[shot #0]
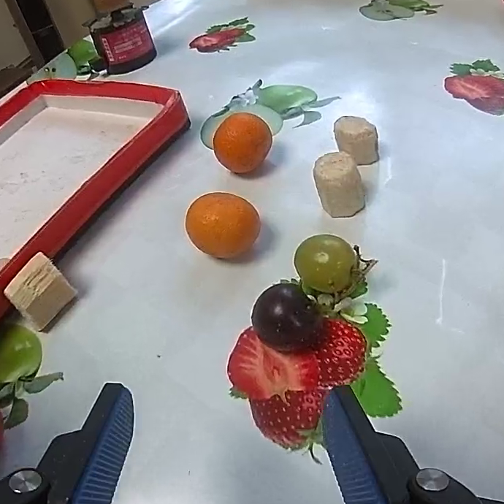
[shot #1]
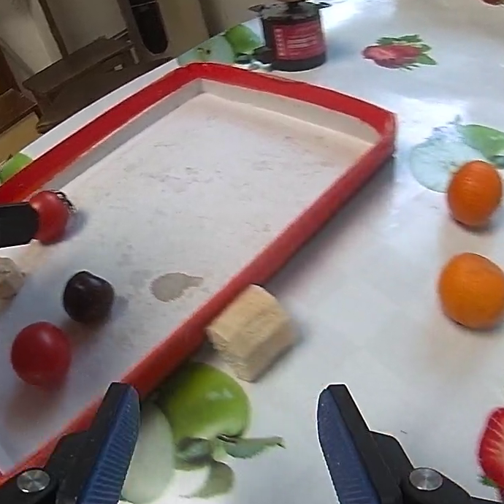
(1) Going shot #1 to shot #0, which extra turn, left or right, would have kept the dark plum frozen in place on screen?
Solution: Right.
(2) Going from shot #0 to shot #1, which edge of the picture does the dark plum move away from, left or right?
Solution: Right.
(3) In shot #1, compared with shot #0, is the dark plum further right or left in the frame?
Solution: Left.
